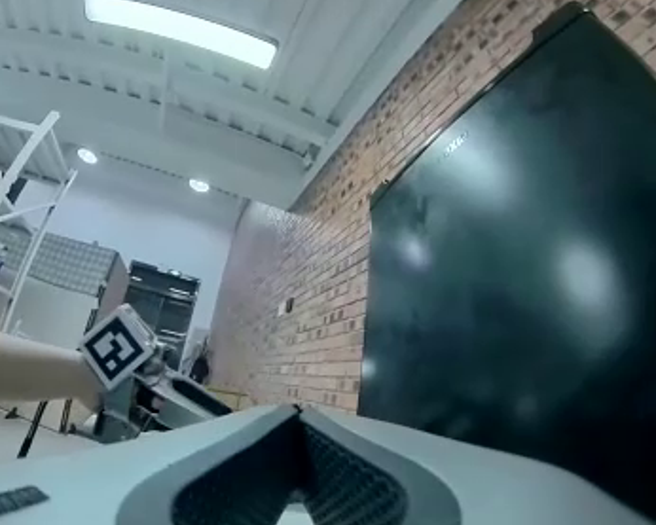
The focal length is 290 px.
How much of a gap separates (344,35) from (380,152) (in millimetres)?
984

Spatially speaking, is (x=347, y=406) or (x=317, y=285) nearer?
(x=347, y=406)

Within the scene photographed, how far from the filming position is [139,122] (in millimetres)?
1984

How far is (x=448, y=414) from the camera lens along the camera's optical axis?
22.6 cm

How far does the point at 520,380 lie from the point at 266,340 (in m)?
2.121

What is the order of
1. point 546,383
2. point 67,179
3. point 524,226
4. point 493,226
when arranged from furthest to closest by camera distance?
point 67,179 → point 493,226 → point 524,226 → point 546,383

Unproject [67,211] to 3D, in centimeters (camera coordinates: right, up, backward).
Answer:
(-494.1, 101.8, -419.6)

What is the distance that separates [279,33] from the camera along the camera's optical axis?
1.601m

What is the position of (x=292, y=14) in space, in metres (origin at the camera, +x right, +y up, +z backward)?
(-0.192, 1.579, -1.484)

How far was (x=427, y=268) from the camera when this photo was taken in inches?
12.40

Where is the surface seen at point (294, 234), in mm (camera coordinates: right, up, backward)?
(-263, 227, -2255)

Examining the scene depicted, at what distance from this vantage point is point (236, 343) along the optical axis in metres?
3.098

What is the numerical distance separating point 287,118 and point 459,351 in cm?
225.2

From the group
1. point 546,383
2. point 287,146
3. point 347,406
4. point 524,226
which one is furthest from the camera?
point 287,146

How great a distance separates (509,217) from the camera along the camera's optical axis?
8.98 inches

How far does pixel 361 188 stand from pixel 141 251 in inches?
196.82

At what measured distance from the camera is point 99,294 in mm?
2195

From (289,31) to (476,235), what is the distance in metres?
2.044

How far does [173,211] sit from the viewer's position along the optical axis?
5241 millimetres

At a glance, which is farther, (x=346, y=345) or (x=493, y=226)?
(x=346, y=345)

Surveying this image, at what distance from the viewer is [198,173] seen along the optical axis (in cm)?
237.4

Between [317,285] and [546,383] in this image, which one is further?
[317,285]

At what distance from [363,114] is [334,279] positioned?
1066 millimetres
